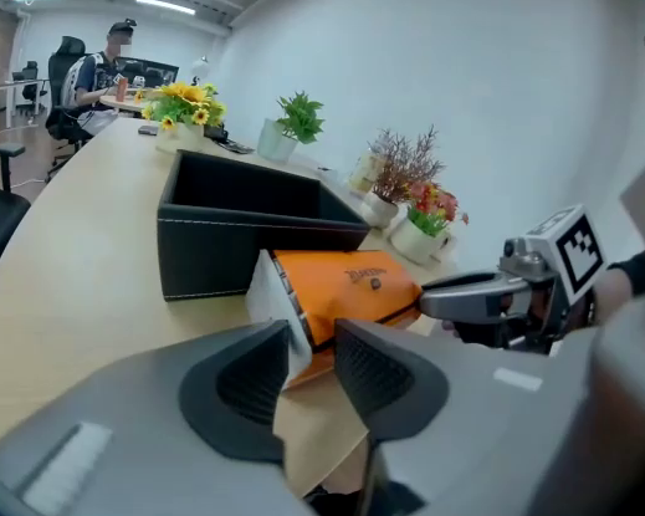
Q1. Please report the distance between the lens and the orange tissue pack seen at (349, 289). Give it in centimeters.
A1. 14.3

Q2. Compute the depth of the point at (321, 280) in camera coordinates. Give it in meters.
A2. 0.137

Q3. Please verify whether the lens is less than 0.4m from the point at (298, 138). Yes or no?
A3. no

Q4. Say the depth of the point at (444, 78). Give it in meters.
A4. 0.530

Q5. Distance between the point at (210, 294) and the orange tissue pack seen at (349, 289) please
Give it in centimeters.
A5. 12.2

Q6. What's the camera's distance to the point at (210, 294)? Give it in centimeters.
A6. 15.4

